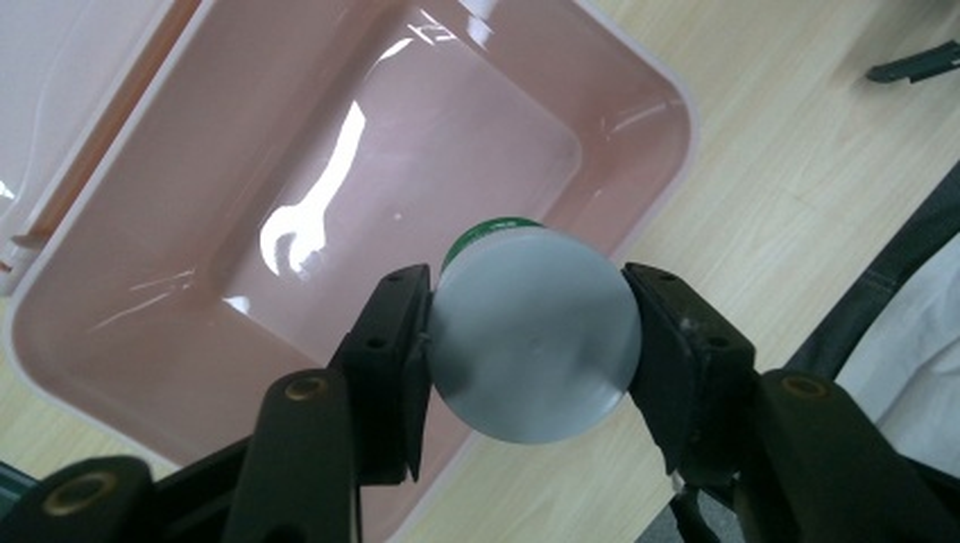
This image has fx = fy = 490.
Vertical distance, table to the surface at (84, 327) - 9.0 cm
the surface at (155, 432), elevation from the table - 11.5 cm
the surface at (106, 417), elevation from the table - 12.0 cm
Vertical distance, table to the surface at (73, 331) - 9.7 cm
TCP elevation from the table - 18.6 cm
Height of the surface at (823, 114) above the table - 0.0 cm
